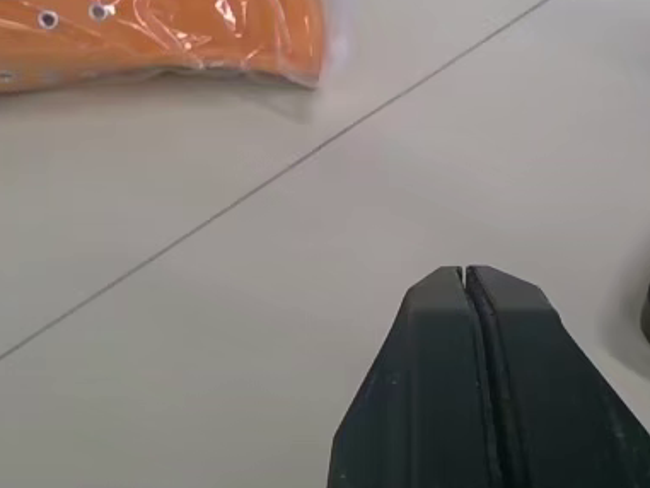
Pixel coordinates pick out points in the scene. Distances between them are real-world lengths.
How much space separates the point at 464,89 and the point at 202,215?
4.95 inches

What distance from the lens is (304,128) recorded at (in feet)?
0.930

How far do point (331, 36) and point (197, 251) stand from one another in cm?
14.6

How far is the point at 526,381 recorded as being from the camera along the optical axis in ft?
0.212

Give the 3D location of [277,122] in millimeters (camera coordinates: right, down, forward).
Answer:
(-19, -52, 289)

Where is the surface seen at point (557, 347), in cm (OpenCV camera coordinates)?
(2.4, 1.1, 6.9)

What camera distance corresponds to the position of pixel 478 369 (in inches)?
2.63

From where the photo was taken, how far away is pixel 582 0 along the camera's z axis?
332 millimetres

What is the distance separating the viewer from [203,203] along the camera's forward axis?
0.258m

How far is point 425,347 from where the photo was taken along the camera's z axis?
71 mm

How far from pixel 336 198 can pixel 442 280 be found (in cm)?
16.6

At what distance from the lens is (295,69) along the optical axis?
0.908 feet

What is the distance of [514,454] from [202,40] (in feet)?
0.798

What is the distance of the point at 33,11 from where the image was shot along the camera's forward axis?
0.262 meters

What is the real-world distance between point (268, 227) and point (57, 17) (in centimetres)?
11.6

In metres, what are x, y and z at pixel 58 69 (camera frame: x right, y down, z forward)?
(-0.103, -0.069, 0.274)

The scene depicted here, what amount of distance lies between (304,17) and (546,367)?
0.233m

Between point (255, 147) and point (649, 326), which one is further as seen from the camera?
point (255, 147)

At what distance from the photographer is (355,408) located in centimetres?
7.7
